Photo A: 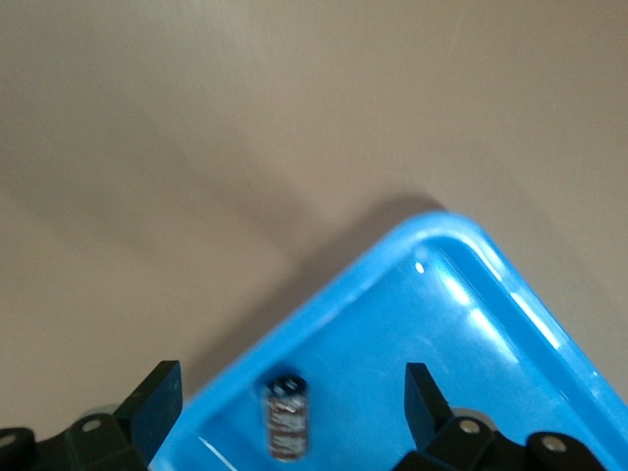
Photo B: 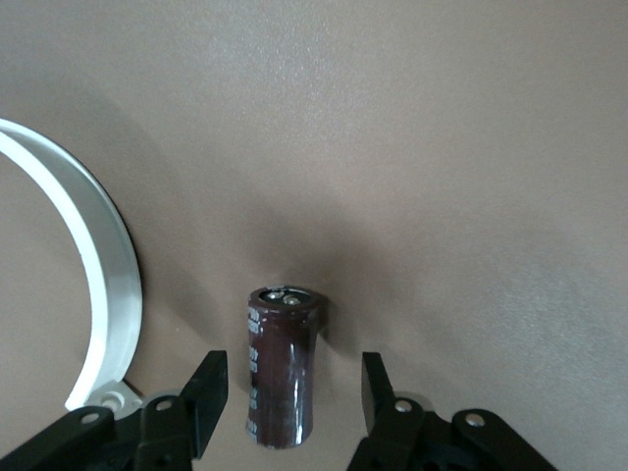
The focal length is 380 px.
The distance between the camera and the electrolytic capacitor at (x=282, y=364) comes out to 148 millimeters.
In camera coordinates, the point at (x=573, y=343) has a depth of 158 millimeters.
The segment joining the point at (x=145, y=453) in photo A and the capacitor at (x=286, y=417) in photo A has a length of 127 millimeters.
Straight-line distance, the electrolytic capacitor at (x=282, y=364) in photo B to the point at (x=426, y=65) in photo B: 129 millimeters.
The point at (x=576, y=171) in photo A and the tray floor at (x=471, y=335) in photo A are 124 millimeters apart.
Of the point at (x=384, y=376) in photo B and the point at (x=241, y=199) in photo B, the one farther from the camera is the point at (x=241, y=199) in photo B.
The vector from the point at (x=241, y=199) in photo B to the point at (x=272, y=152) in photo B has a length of 24 millimeters.
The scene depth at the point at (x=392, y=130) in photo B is 153 millimeters.
